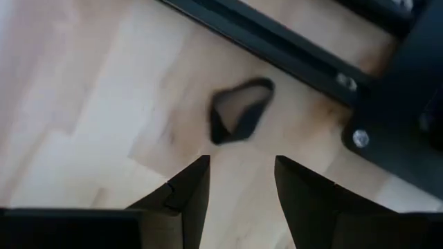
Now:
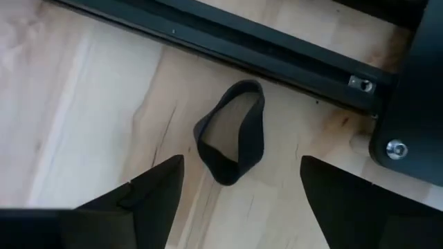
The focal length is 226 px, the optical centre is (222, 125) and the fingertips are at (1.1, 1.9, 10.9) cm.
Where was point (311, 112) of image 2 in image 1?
[303, 98]
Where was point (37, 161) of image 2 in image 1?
[84, 100]
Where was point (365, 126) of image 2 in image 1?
[345, 117]
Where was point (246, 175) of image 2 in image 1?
[242, 141]
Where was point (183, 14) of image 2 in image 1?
[219, 6]
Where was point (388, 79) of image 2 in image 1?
[368, 82]
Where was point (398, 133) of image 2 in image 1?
[365, 126]
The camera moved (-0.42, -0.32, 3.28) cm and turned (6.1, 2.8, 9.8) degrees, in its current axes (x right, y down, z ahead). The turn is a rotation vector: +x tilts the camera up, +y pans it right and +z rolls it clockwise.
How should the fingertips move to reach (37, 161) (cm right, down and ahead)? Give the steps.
Same point in image 1: (84, 100)
Lens distortion: small
Corrected for the turn = (84, 100) rotated by (-6.1, -2.8, -9.8) degrees = (68, 149)
Disparity in x = 68 - 37 = 31 px
Pixels from centre = 68 - 222 = -154 px
Depth = (focal length * move right - pixels from centre * move ahead) / disparity = (226 * (-0.42) - (-154) * 3.28) / 31 = (-94.92 - (-505.12)) / 31 = 410.2 / 31 = 13.2 cm
Right of the camera = (x - centre x) * depth / focal length = (37 - 222) * 13.2 / 226 = -10.8 cm
Down from the camera = (y - centre y) * depth / focal length = (161 - 125) * 13.2 / 226 = 2.1 cm
From the fingertips = (right, down, depth) - fingertips = (-10.8, 2.1, 13.2) - (1.1, 1.9, 10.9) = (-11.9, 0.2, 2.3) cm
Between the fingers? no
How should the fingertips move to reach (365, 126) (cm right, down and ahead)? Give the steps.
Same point in image 1: (345, 117)
Lens distortion: small
Corrected for the turn = (345, 117) rotated by (-6.1, -2.8, -9.8) degrees = (330, 122)
Disparity in x = 330 - 365 = -35 px
Pixels from centre = 330 - 222 = 108 px
Depth = (focal length * move right - pixels from centre * move ahead) / disparity = (226 * (-0.42) - 108 * 3.28) / (-35) = (-94.92 - 354.24) / (-35) = -449.16 / (-35) = 12.8 cm
Right of the camera = (x - centre x) * depth / focal length = (365 - 222) * 12.8 / 226 = 8.1 cm
Down from the camera = (y - centre y) * depth / focal length = (126 - 125) * 12.8 / 226 = 0.1 cm
From the fingertips = (right, down, depth) - fingertips = (8.1, 0.1, 12.8) - (1.1, 1.9, 10.9) = (7.0, -1.8, 1.9) cm
Between the fingers? no
